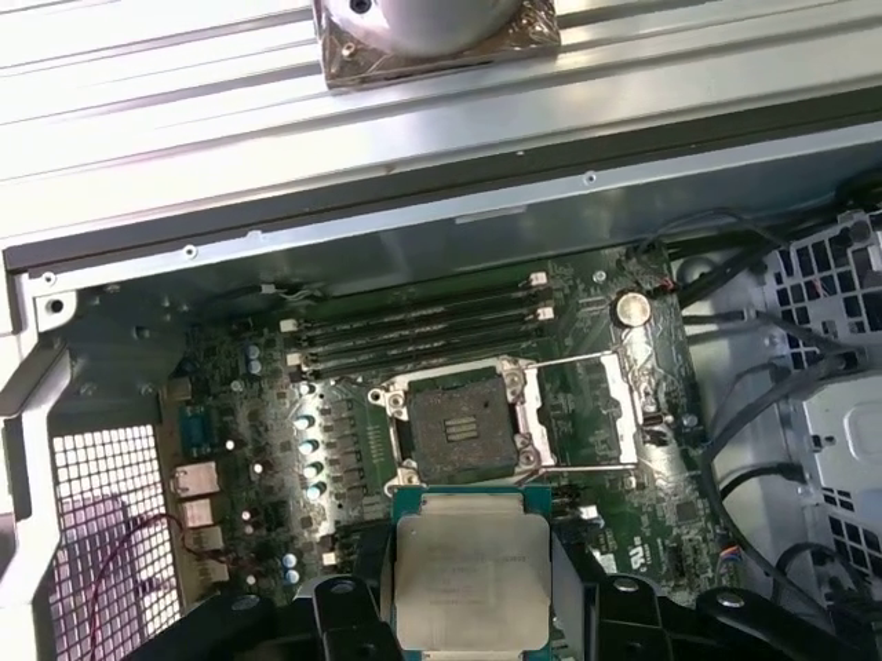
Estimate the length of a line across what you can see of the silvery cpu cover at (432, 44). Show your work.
Actual span ≈ 15.6 cm
Opposite edges: (321, 44), (558, 44)
Span in the image = 558 − 321 = 237 px
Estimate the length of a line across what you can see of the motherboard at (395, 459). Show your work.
Actual span ≈ 28.1 cm
Opposite edges: (216, 482), (699, 420)
Span in the image = √((699 − 216)² + (482 − 420)²) = 487 px
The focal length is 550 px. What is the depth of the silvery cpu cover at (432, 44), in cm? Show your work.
Depth = focal length × actual span / span in the image = 550 × 15.6 / 237 = 36.2 cm
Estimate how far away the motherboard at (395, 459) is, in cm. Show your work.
Depth = focal length × actual span / span in the image = 550 × 28.1 / 487 = 31.7 cm
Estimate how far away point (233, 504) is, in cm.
32.3
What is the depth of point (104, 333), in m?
0.22
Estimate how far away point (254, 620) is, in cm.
10.0
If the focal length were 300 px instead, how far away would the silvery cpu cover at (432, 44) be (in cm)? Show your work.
Depth = focal length × actual span / span in the image = 300 × 15.6 / 237 = 19.7 cm
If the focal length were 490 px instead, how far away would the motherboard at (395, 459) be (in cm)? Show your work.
Depth = focal length × actual span / span in the image = 490 × 28.1 / 487 = 28.3 cm
